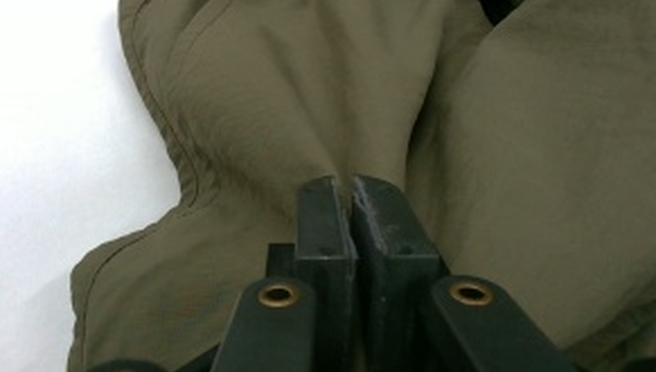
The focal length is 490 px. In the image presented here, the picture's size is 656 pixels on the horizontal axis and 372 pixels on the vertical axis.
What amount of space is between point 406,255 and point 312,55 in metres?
0.139

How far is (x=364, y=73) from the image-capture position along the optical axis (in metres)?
0.190

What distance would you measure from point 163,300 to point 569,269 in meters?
0.111

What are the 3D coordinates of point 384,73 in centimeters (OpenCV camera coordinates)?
(2.2, -4.4, 19.1)

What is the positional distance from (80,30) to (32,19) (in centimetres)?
2.4

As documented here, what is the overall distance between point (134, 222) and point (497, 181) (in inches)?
4.91

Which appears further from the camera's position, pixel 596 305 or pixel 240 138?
pixel 240 138

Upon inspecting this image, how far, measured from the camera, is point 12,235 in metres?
0.167

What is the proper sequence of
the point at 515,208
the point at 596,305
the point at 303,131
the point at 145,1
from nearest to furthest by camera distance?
the point at 596,305
the point at 515,208
the point at 303,131
the point at 145,1

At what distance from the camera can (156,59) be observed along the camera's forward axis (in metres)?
0.195

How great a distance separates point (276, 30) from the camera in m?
0.207

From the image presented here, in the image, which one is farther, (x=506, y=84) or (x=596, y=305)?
(x=506, y=84)

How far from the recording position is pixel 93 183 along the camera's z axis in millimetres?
181

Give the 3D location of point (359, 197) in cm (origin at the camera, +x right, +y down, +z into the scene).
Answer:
(0.6, 0.2, 10.2)

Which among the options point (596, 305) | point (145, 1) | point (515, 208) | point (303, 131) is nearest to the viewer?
point (596, 305)

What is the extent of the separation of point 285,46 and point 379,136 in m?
0.060

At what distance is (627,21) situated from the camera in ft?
0.582

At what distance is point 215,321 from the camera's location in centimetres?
14.6

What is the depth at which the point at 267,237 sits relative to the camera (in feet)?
0.552

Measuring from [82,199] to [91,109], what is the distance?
44mm

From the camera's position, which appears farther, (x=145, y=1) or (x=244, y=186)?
(x=145, y=1)

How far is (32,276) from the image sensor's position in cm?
16.1

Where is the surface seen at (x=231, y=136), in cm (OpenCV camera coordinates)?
(-3.4, -1.7, 17.0)
